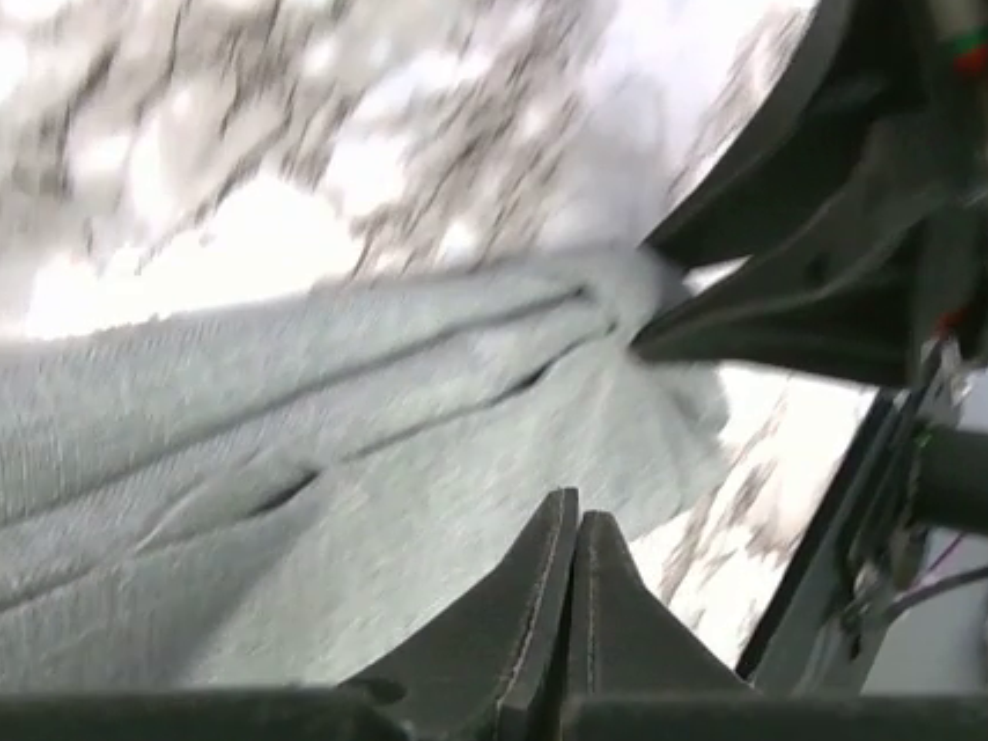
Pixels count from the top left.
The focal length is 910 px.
Is the cloth seen at (237, 496) right of the gripper or left of it? Answer in a sentence. Answer: That's left.
Along the gripper's pointing direction, would the cloth seen at (237, 496) lie beyond a 39 mm advance? Reply YES or NO. Answer: NO
